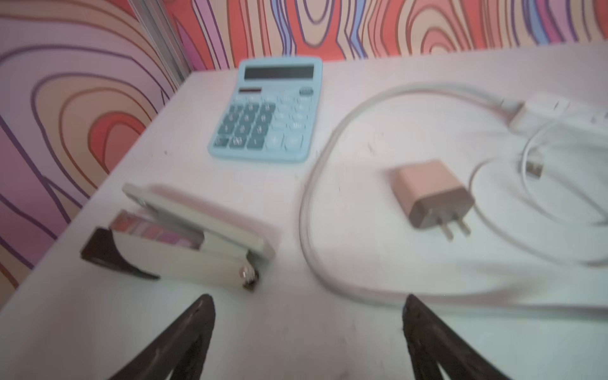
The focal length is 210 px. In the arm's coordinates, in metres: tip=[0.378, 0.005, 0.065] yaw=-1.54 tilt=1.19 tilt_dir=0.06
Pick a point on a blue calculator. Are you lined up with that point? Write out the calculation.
Blue calculator: at (266, 109)
Spot straight below the gripper: (313, 330)
Offset right in the image ~ -0.047 m
Offset up in the image ~ 0.209 m
Image right, in the arm's axes = (cos(yaw), sin(yaw)) = (cos(-1.54), sin(-1.54)) = (0.031, -1.000)
Image up, in the arm's axes = (-sin(yaw), cos(yaw)) = (1.000, 0.031)
Move = offset right * image right + offset up * image up = -0.047 * (0.031, -1.000) + 0.209 * (1.000, 0.031) = (0.208, 0.053) m
Goal = tip + move = (0.378, 0.005) + (0.208, 0.053) = (0.586, 0.058) m
Length of the move = sqrt(0.208**2 + 0.053**2) = 0.215 m
Lined up (within 0.02 m)? 0.215 >= 0.02, so no
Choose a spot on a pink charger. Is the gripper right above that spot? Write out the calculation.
Pink charger: at (431, 194)
Spot straight below the gripper: (313, 330)
Offset right in the image ~ 0.094 m
Offset up in the image ~ 0.077 m
Image right, in the arm's axes = (cos(yaw), sin(yaw)) = (cos(-1.54), sin(-1.54)) = (0.031, -1.000)
Image up, in the arm's axes = (-sin(yaw), cos(yaw)) = (1.000, 0.031)
Move = offset right * image right + offset up * image up = 0.094 * (0.031, -1.000) + 0.077 * (1.000, 0.031) = (0.080, -0.092) m
Goal = tip + move = (0.378, 0.005) + (0.080, -0.092) = (0.458, -0.087) m
Length of the move = sqrt(0.080**2 + (-0.092)**2) = 0.122 m
Lined up (within 0.02 m)? 0.122 >= 0.02, so no
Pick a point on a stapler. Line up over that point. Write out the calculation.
Stapler: at (184, 240)
Spot straight below the gripper: (313, 330)
Offset right in the image ~ -0.091 m
Offset up in the image ~ 0.051 m
Image right, in the arm's axes = (cos(yaw), sin(yaw)) = (cos(-1.54), sin(-1.54)) = (0.031, -1.000)
Image up, in the arm's axes = (-sin(yaw), cos(yaw)) = (1.000, 0.031)
Move = offset right * image right + offset up * image up = -0.091 * (0.031, -1.000) + 0.051 * (1.000, 0.031) = (0.048, 0.093) m
Goal = tip + move = (0.378, 0.005) + (0.048, 0.093) = (0.426, 0.098) m
Length of the move = sqrt(0.048**2 + 0.093**2) = 0.105 m
Lined up before the move (within 0.02 m)? 0.105 >= 0.02, so no
